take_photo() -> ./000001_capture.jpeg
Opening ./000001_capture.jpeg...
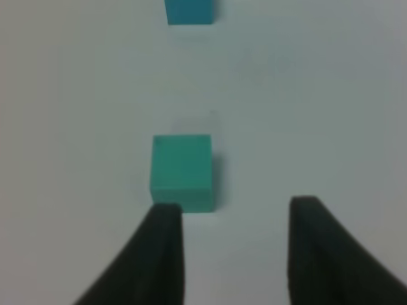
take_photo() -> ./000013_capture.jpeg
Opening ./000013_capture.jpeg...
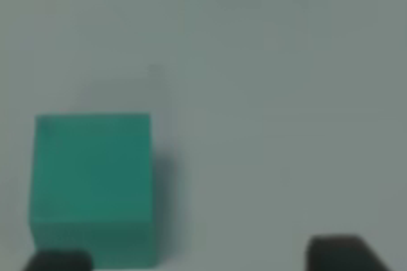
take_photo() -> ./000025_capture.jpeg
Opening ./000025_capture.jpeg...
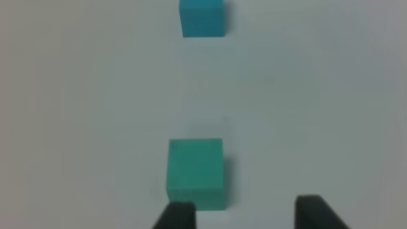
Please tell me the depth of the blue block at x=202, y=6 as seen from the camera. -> ~17.8 inches
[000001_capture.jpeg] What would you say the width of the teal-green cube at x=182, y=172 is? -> ~1.6 inches
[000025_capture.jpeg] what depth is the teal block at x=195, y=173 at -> ~13.9 inches
